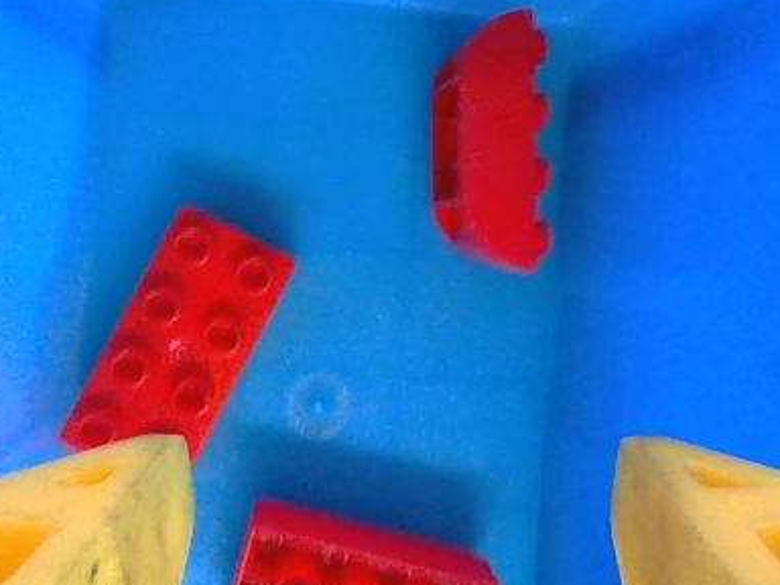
Operator: Scanning the photo bottom row first and moving up, which gets encountered earlier, the small red studded plastic brick at [488, 106] or the red lego at [204, 299]?
Robot: the red lego
Operator: To crop the small red studded plastic brick at [488, 106] out of the photo while keeping the red lego at [204, 299], which edge should you trim from: bottom or top?
Robot: top
Operator: From the viewpoint of someone facing the lens, which side is the small red studded plastic brick at [488, 106] on when compared to the red lego at [204, 299], left or right?
Robot: left
Operator: Is the left half of the image free of the red lego at [204, 299]?
Robot: no
